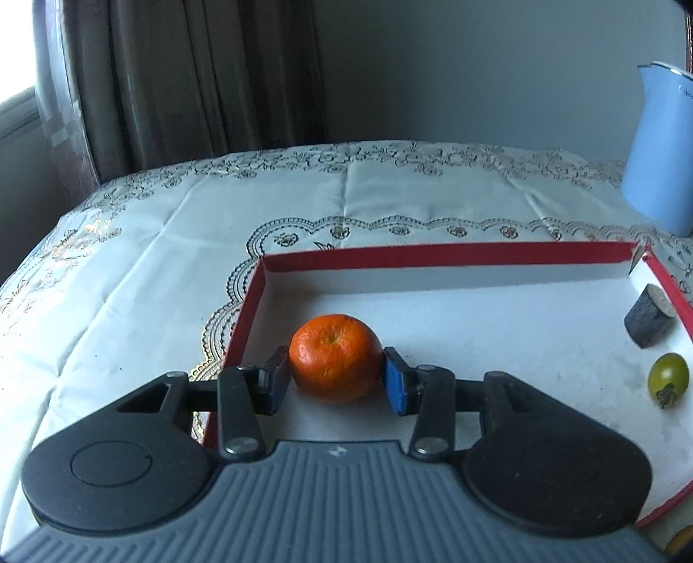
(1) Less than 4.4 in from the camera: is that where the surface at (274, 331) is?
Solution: No.
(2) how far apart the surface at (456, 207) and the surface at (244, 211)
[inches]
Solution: 8.5
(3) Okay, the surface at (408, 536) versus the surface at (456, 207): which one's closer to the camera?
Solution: surface at (408, 536)
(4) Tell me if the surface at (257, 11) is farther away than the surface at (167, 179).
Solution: Yes.
